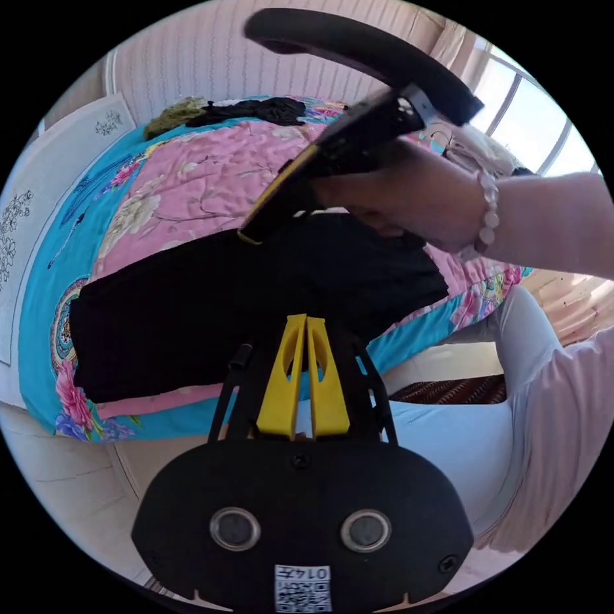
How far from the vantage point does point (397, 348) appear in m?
0.307

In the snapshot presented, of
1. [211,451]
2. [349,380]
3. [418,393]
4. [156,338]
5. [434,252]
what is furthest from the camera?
[418,393]

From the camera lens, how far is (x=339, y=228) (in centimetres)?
28.1

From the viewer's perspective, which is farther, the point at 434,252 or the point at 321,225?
the point at 434,252

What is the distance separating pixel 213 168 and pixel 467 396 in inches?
37.65

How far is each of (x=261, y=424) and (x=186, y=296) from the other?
0.212 metres

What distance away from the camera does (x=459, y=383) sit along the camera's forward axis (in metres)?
0.501

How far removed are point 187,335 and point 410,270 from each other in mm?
347

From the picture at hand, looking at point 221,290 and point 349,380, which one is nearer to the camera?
point 349,380

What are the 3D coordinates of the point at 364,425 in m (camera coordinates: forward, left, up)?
(0.058, -0.022, -0.044)

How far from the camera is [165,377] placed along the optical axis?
18.6cm

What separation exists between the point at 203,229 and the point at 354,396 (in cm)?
31.5

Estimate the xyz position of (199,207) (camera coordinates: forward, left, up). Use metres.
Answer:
(0.282, 0.198, 0.186)

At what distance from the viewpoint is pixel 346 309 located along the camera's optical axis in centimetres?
24.5

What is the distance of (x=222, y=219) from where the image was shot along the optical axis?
273 millimetres

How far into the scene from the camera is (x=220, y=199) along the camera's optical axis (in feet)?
0.966

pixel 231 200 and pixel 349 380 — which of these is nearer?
pixel 349 380

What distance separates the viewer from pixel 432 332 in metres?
0.334

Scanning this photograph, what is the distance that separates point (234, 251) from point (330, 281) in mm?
139

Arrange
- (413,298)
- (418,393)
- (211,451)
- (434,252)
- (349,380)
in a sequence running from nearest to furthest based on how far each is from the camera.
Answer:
(211,451)
(349,380)
(413,298)
(434,252)
(418,393)

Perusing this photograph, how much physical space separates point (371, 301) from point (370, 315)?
2.0 centimetres

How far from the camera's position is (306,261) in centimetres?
25.0

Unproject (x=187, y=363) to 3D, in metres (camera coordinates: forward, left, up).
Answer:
(0.196, 0.150, -0.069)
